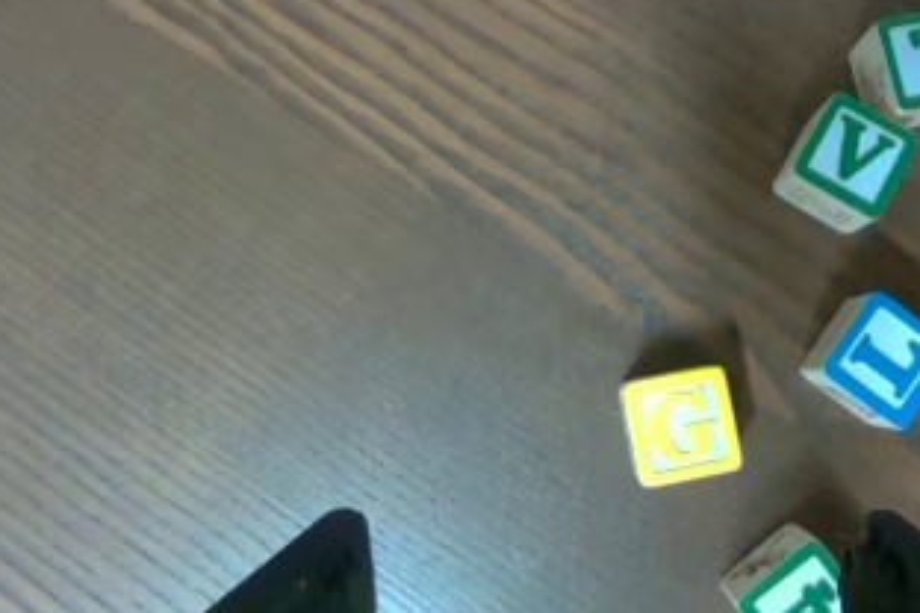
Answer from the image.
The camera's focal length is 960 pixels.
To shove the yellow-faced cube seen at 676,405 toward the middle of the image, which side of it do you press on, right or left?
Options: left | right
right
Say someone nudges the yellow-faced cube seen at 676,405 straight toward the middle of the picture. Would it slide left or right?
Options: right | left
left
